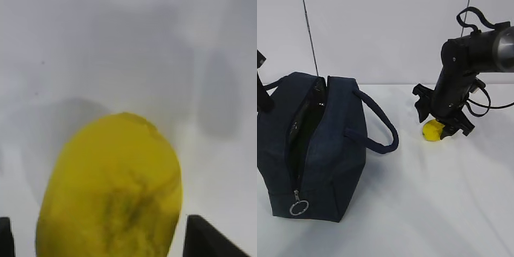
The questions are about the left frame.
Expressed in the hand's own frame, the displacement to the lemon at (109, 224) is 0.1 inches to the right, 0.5 inches up and 0.3 inches back.
